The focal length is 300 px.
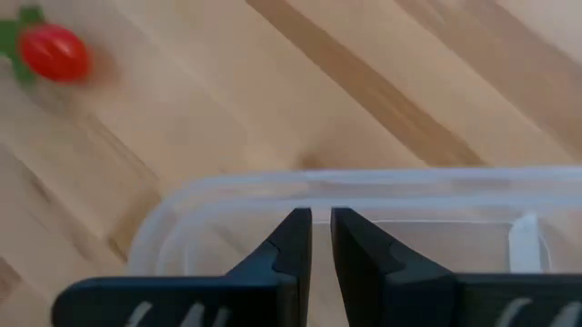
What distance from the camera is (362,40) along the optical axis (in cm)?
13.7

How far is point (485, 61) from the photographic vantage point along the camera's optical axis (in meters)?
0.132

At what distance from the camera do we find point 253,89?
0.463 feet

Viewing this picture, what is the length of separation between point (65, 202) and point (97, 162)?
0.088 ft

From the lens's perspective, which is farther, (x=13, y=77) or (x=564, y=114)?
(x=13, y=77)

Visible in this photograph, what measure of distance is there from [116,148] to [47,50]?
0.165 ft

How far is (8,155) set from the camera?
0.496 feet

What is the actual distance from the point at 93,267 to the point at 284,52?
0.144 metres

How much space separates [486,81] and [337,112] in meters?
0.068

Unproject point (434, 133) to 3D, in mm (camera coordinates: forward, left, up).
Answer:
(134, -64, 15)

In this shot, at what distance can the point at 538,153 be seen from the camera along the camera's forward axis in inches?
5.14

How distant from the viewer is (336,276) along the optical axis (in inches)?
5.47

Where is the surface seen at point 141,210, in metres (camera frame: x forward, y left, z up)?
(0.146, 0.076, -0.022)

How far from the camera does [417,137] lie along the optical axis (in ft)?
0.443

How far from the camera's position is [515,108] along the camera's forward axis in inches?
5.17
